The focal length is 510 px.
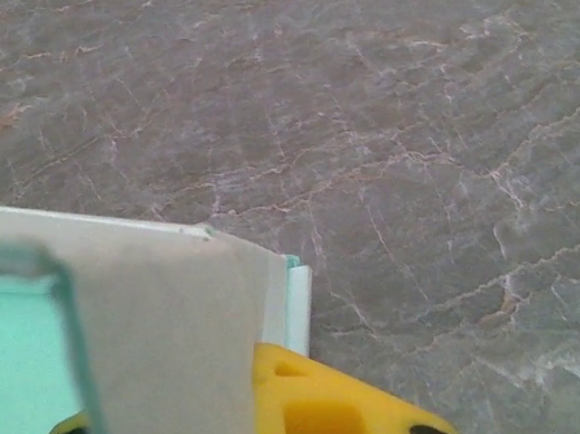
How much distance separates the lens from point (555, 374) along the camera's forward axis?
0.176 meters

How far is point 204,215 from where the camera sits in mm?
215

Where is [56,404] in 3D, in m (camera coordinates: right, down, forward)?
(-0.082, 0.066, 0.176)

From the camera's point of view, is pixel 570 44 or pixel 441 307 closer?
pixel 441 307

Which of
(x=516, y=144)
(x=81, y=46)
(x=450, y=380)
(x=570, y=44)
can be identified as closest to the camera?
(x=450, y=380)

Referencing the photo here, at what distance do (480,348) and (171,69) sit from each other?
18.9cm

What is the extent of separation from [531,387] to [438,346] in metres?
0.030

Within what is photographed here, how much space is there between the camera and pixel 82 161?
23.3cm

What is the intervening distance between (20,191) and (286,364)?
19.5 cm

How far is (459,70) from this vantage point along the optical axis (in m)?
0.235

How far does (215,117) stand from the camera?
0.237 meters

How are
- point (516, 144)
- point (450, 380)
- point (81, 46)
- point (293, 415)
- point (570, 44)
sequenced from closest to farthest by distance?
1. point (293, 415)
2. point (450, 380)
3. point (516, 144)
4. point (570, 44)
5. point (81, 46)

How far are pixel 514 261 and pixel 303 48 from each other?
0.137 metres

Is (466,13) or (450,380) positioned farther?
(466,13)

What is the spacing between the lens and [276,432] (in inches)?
2.57

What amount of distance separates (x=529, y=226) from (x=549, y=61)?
0.277ft

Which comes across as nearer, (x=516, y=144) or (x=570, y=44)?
(x=516, y=144)

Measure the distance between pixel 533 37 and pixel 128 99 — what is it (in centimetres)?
19.7

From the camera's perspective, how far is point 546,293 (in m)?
0.188

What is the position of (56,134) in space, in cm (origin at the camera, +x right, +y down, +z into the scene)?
(-11.6, -4.1, 24.2)

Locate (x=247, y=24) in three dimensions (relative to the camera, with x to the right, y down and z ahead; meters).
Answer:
(-0.023, -0.103, 0.262)

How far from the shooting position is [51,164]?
0.234 metres

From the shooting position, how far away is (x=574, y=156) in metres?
0.210
